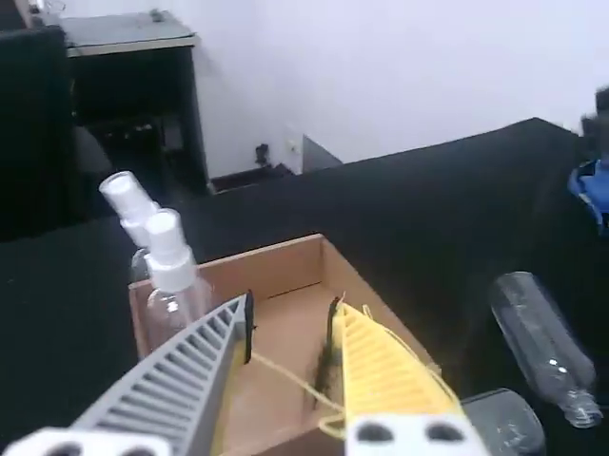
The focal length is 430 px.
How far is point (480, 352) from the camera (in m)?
0.321
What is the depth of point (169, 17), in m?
1.830
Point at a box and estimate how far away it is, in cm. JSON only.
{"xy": [295, 277], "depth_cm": 35.8}
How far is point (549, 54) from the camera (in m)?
0.691
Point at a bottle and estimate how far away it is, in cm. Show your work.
Position in the image: (557, 368)
Endpoints: (499, 277), (594, 425)
Apparent size = sqrt((594 - 499)^2 + (425 - 277)^2) = 176 px
Real size: about 11.8 cm
Distance = focal length * real size / apparent size = 430 * 11.8 / 176 = 28.8 cm
